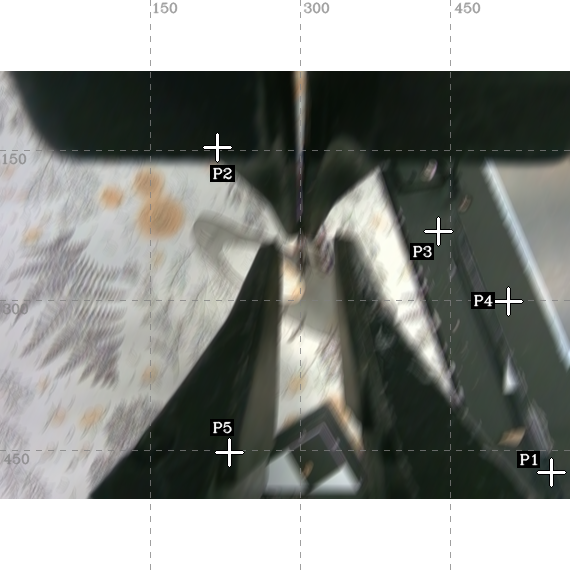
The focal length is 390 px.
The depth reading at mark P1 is 0.342 m.
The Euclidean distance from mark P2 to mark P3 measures 0.409 m.
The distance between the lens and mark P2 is 0.033 m.
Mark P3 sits 0.403 m from the camera.
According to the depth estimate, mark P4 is 0.385 m from the camera.
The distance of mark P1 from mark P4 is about 0.161 m.
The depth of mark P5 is 0.068 m.
